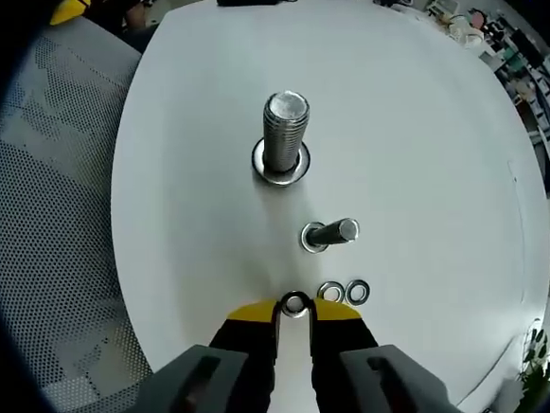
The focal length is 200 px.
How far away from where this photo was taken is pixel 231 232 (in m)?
0.134

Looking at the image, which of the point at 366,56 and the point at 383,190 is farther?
the point at 366,56

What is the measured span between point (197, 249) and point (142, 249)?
0.049 meters

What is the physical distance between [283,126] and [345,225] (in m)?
0.050

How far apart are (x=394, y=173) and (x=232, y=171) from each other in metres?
0.134

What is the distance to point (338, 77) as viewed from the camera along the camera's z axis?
0.170m

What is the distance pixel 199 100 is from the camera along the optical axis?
15.7 centimetres

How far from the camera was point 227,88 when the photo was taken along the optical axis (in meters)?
0.161

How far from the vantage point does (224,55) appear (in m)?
0.173

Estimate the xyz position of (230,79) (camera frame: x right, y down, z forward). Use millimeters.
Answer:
(-45, -125, 164)

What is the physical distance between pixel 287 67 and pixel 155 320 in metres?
0.259

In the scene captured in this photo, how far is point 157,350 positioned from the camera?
111mm

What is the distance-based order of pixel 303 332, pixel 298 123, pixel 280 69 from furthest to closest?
pixel 280 69 → pixel 303 332 → pixel 298 123

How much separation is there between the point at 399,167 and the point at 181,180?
182 millimetres

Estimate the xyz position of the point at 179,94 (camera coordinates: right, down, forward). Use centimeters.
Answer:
(-9.6, -11.2, 15.9)

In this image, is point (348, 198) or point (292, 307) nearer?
point (292, 307)

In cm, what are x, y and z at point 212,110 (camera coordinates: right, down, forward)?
(-5.5, -8.4, 15.5)

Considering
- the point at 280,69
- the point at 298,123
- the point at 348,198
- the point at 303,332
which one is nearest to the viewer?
the point at 298,123

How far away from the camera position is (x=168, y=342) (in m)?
0.114

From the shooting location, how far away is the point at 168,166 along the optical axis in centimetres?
14.3

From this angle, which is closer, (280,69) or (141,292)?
(141,292)

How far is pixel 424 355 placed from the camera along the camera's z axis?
0.114 metres

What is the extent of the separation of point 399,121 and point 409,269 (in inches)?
5.65
